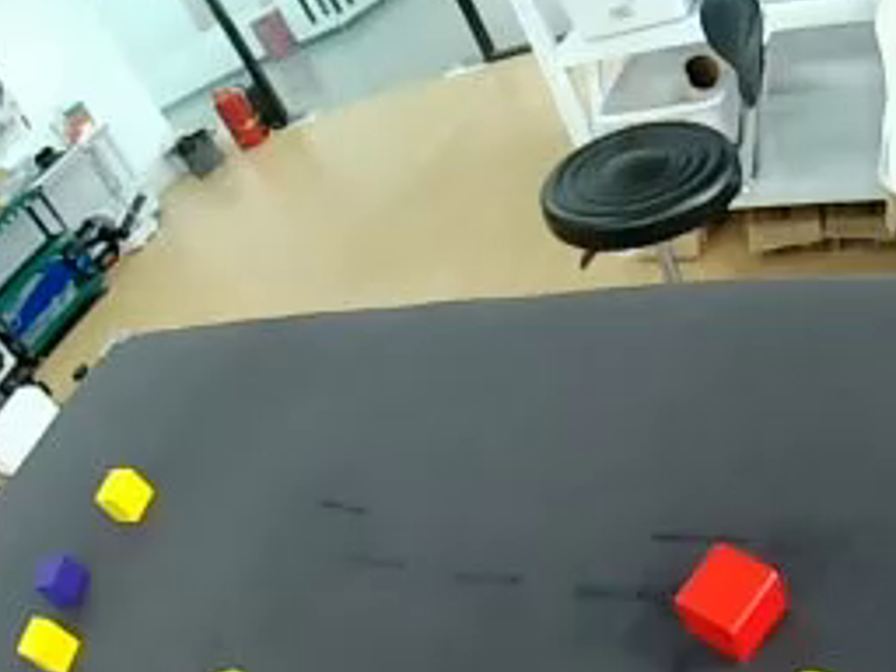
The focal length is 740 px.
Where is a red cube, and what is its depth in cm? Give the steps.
Location: (729, 600)
Edge pixels: (704, 638), (761, 562)
Size in pixels = sqrt((761 - 704)^2 + (638 - 562)^2) = 95 px
Real size ≈ 3.6 cm
Distance from the camera = focal length * real size / size in pixels = 740 * 3.6 / 95 = 28.0 cm
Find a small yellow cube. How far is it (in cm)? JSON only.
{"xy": [124, 495], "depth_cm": 50.9}
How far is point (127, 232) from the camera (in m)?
3.957
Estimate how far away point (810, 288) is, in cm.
40.4
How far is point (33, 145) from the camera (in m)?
3.619
